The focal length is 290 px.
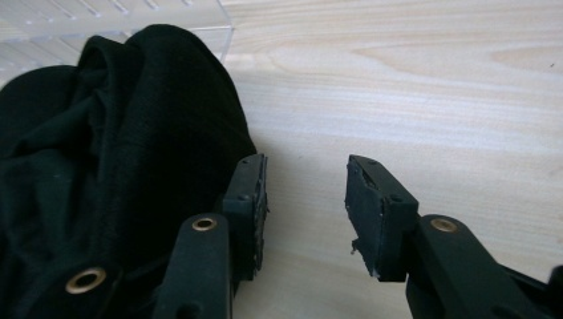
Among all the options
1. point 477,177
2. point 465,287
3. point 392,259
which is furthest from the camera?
point 477,177

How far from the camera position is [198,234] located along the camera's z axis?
66mm

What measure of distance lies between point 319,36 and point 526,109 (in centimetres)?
14.6

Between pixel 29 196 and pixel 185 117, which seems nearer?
pixel 185 117

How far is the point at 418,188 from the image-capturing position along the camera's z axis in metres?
0.168

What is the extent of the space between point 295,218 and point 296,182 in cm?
2.4

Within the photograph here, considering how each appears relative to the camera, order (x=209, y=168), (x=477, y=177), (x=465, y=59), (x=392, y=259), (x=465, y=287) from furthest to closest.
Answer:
(x=465, y=59) → (x=477, y=177) → (x=209, y=168) → (x=392, y=259) → (x=465, y=287)

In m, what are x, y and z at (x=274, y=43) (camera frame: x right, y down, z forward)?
(-0.005, -0.098, 0.241)

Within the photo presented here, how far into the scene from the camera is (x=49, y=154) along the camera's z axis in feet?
0.679

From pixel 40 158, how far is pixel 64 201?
1.55 inches

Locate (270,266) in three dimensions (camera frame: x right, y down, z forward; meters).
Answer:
(-0.006, 0.067, 0.181)

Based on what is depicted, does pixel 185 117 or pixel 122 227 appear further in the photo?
pixel 185 117

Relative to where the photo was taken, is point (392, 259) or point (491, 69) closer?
point (392, 259)

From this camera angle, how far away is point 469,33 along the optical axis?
19.0 cm

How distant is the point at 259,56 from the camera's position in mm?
242

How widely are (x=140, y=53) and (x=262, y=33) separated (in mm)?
155

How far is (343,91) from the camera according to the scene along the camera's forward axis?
206mm

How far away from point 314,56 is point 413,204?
0.584 feet

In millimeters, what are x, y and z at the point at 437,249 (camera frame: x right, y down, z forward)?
(34, 19, 61)

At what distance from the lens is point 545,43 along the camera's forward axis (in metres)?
0.172

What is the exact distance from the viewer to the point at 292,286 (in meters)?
0.173

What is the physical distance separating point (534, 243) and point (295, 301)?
0.127 metres

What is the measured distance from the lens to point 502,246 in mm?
146
